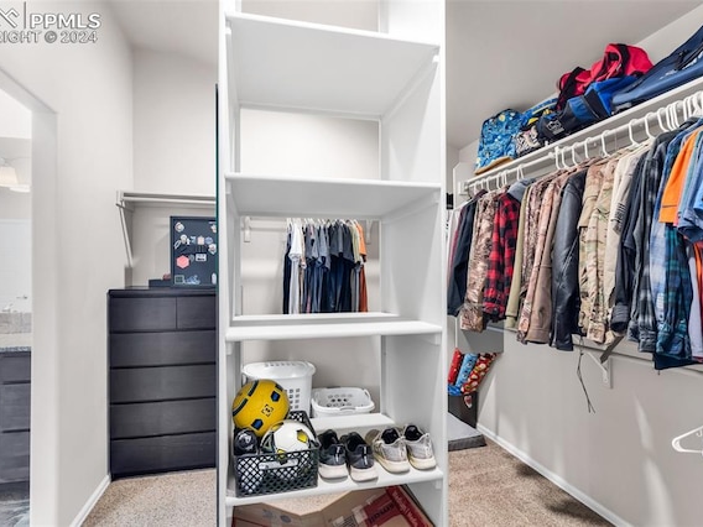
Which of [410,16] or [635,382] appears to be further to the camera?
[635,382]

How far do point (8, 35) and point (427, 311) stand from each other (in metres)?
1.82

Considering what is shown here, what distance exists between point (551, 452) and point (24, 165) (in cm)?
375

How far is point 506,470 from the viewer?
2392mm

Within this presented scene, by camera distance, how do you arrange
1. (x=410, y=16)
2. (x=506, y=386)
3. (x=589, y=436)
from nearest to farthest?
1. (x=410, y=16)
2. (x=589, y=436)
3. (x=506, y=386)

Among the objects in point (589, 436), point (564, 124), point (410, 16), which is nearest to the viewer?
point (410, 16)

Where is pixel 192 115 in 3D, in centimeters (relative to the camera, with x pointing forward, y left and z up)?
(287, 122, 113)

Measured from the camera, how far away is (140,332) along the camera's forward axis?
2286mm

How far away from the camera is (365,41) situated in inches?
42.4

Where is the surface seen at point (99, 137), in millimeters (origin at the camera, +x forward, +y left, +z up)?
(2137, 1442, 717)

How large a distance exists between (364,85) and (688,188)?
969mm

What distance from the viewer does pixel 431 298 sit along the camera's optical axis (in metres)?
1.20

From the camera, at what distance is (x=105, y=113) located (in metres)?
2.23

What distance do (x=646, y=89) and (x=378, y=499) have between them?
5.65 feet

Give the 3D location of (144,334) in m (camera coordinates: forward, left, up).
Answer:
(2.29, 1.27, -0.44)

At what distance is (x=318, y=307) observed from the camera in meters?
2.80

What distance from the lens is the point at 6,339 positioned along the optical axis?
2.17 meters

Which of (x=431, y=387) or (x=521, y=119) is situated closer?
(x=431, y=387)

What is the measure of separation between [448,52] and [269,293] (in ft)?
6.85

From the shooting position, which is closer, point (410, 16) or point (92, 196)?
point (410, 16)

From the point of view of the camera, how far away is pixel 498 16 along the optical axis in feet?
6.12

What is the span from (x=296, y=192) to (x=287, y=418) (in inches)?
28.6

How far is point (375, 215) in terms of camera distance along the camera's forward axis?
1.55 m
